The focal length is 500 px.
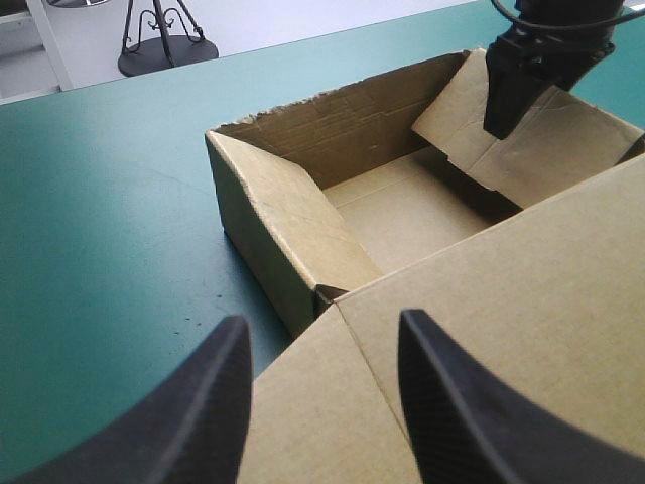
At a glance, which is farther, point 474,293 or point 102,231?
point 102,231

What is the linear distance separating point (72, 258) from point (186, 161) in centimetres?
15.6

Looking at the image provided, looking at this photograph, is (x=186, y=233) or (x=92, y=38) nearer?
(x=186, y=233)

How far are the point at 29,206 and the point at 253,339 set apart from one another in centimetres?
27.3

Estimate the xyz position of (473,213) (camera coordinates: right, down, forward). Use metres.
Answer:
(0.143, -0.004, 0.463)

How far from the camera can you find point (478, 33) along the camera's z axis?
76.3 centimetres

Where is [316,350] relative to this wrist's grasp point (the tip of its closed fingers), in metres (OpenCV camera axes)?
(-0.002, 0.028, 0.104)

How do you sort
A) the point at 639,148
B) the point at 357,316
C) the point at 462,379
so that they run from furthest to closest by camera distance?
1. the point at 639,148
2. the point at 357,316
3. the point at 462,379

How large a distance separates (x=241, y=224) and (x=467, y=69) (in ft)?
0.907

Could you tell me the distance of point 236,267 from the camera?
41.8 cm

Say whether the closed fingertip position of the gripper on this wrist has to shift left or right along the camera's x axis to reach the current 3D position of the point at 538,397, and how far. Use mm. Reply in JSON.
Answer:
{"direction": "right", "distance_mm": 91}

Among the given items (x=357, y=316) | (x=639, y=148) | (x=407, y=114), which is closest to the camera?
(x=357, y=316)

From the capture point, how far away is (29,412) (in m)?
0.328

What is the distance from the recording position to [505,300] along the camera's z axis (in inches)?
9.54

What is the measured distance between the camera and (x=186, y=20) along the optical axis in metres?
2.415

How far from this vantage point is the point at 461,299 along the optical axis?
24.2 centimetres

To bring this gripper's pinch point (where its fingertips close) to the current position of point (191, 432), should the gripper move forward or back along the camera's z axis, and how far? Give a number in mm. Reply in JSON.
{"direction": "back", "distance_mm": 47}

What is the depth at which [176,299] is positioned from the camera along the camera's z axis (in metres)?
0.394

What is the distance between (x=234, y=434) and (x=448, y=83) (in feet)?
1.548

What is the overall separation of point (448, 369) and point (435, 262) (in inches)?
6.88

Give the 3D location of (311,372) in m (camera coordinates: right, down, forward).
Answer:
(-0.003, 0.068, 0.217)

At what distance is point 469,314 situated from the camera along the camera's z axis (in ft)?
0.777

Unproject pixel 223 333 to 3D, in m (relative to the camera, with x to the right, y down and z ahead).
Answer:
(-0.020, 0.024, 0.105)

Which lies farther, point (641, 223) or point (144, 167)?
point (144, 167)

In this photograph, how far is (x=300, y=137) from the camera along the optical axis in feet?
1.478

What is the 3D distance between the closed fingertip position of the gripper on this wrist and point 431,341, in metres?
0.031

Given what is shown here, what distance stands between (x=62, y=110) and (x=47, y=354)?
1.176ft
